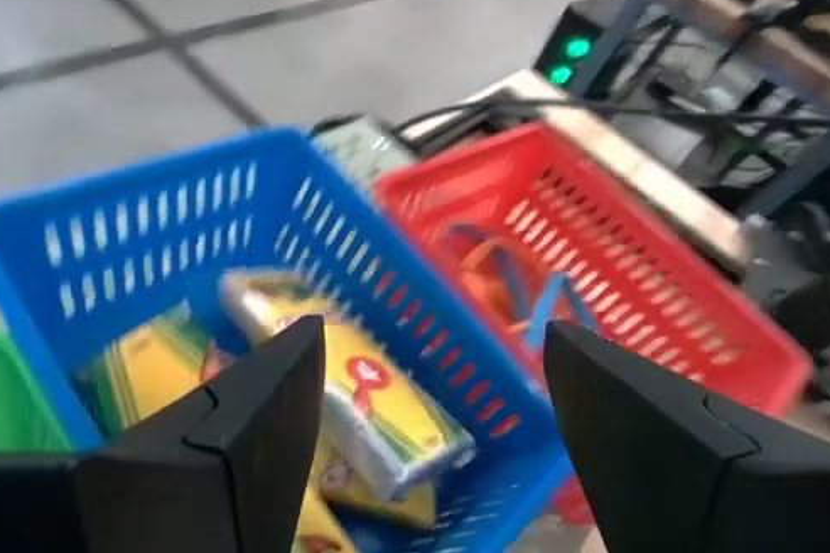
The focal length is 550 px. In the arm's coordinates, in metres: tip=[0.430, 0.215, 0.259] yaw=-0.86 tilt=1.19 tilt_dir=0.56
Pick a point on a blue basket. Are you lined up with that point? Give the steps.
Blue basket: pixel (130, 225)
Going straight down, the gripper lands at: (327, 503)
Error right in the image ≈ -0.078 m
Error up in the image ≈ 0.069 m
Image right, in the arm's axes = (cos(yaw), sin(yaw)) = (cos(-0.86), sin(-0.86)) = (0.652, -0.758)
Image up, in the arm's axes = (-sin(yaw), cos(yaw)) = (0.758, 0.652)
Move = error right × image right + error up × image up = -0.078 × (0.652, -0.758) + 0.069 × (0.758, 0.652) = (0.001, 0.104) m
Goal = tip + move = (0.430, 0.215) + (0.001, 0.104) = (0.431, 0.319) m
Distance to move = √(0.001² + 0.104²) = 0.104 m
Lined up (within 0.02 m)? 0.104 ≥ 0.02, so no
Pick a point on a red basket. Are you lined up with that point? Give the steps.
Red basket: pixel (603, 236)
Going straight down, the gripper lands at: (327, 503)
Error right in the image ≈ 0.116 m
Error up in the image ≈ 0.126 m
Image right, in the arm's axes = (cos(yaw), sin(yaw)) = (cos(-0.86), sin(-0.86)) = (0.652, -0.758)
Image up, in the arm's axes = (-sin(yaw), cos(yaw)) = (0.758, 0.652)
Move = error right × image right + error up × image up = 0.116 × (0.652, -0.758) + 0.126 × (0.758, 0.652) = (0.171, -0.006) m
Goal = tip + move = (0.430, 0.215) + (0.171, -0.006) = (0.601, 0.209) m
Distance to move = √(0.171² + (-0.006)²) = 0.171 m
Lined up (within 0.02 m)? 0.171 ≥ 0.02, so no
